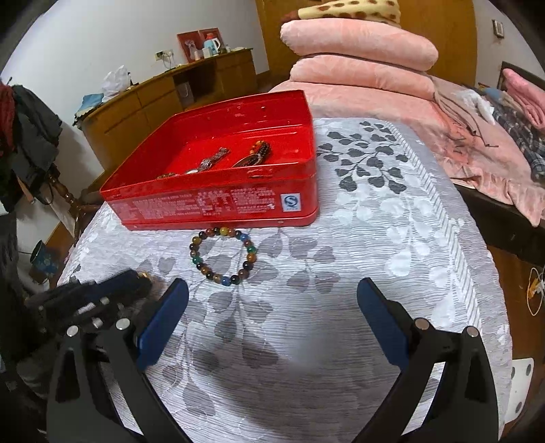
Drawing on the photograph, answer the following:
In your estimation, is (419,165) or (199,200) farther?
(419,165)

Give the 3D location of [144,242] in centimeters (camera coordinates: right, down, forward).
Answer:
(-15.1, 2.2, 21.1)

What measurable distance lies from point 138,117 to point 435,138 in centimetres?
177.7

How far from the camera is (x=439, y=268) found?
0.444 feet

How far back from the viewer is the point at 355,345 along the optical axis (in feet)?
0.381

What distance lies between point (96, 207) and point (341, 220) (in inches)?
60.41

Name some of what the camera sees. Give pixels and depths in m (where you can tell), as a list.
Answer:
- bead bracelet (223, 256)
- patterned cloth (375, 239): 0.169 m
- metal watch (208, 164): 0.280 m
- red tin (218, 204): 0.179 m

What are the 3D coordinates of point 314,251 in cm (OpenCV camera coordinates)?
(3.4, 2.3, 17.2)

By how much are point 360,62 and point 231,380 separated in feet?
3.112

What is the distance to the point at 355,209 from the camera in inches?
7.63

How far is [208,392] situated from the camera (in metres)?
0.106

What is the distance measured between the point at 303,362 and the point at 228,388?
5.5 cm

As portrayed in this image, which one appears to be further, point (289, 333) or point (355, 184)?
point (355, 184)

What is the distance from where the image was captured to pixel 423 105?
532 mm

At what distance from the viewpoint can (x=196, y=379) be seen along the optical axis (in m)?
0.113

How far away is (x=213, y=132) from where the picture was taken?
0.354 m

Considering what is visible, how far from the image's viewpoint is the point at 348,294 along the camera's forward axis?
0.466ft

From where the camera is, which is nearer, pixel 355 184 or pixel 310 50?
pixel 355 184
